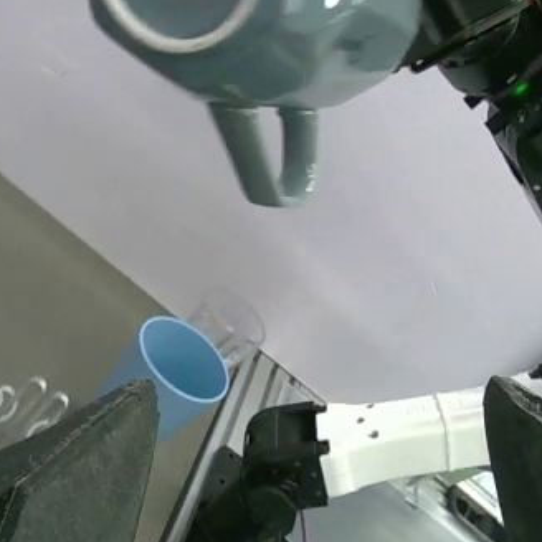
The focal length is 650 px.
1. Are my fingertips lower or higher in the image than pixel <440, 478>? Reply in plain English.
In the image, the fingertips appear higher than pixel <440, 478>.
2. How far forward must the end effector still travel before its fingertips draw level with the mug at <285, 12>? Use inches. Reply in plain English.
Approx. 3.4 in.
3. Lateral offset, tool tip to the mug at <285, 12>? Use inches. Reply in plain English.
0.4 in left, approximately.
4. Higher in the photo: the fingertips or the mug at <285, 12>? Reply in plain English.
In the photo, the mug at <285, 12> appears higher than the fingertips.
